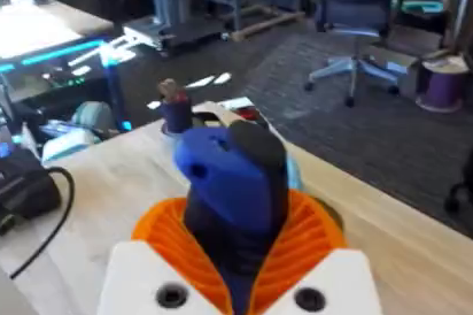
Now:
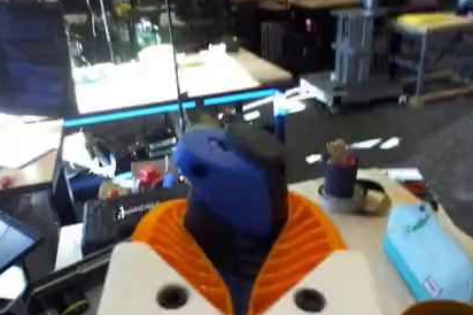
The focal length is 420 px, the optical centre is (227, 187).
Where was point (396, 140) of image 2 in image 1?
[228, 75]
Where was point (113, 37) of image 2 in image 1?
out of view
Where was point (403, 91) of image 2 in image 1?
[224, 28]
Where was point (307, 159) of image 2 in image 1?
[148, 105]
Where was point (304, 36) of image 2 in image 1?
out of view
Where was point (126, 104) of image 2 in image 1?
out of view
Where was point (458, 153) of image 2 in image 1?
[280, 78]
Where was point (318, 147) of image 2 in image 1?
[156, 93]
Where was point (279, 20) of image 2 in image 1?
out of view
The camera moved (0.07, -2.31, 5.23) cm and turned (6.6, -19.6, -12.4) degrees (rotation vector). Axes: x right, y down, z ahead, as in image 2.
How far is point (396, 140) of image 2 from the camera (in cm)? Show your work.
In image 1: (228, 75)
Lens distortion: small
With the camera's turn undone = (228, 75) rotated by (-6.6, 19.6, 12.4) degrees = (396, 139)
Disparity in y = 139 - 140 = -1 px, too small to triangulate
Depth by eye ≈ 335.8 cm
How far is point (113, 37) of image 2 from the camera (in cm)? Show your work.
In image 1: out of view, so can't triangulate
Depth by eye ≈ 398.1 cm
